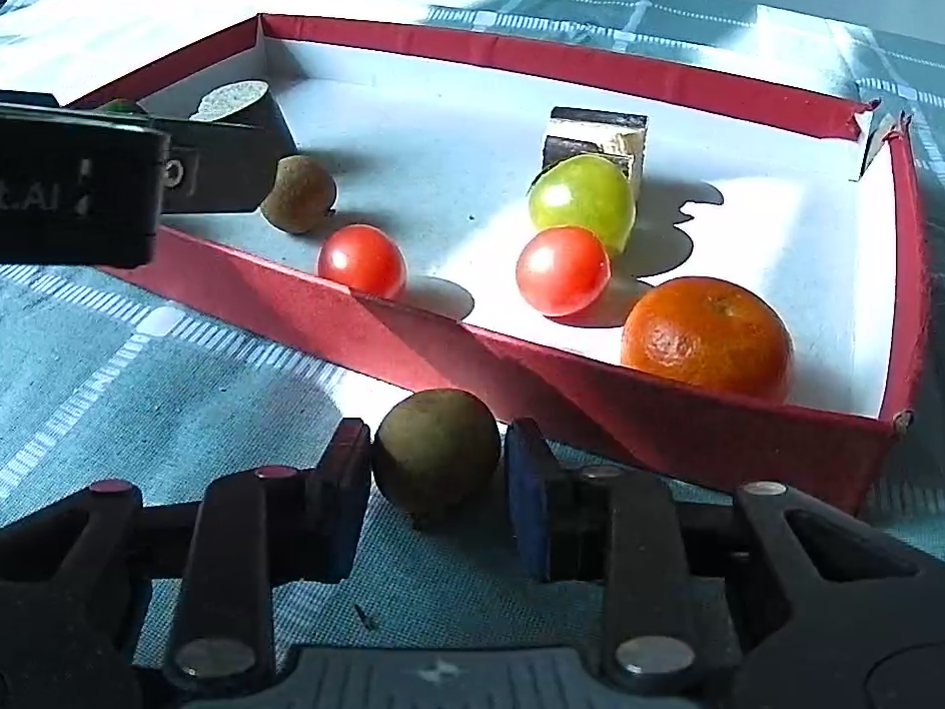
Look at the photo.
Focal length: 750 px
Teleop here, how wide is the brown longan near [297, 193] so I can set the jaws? ~22 millimeters.
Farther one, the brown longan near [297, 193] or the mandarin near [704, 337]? The brown longan.
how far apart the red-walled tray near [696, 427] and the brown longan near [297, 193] ~153 millimeters.
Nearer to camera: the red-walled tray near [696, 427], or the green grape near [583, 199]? The red-walled tray.
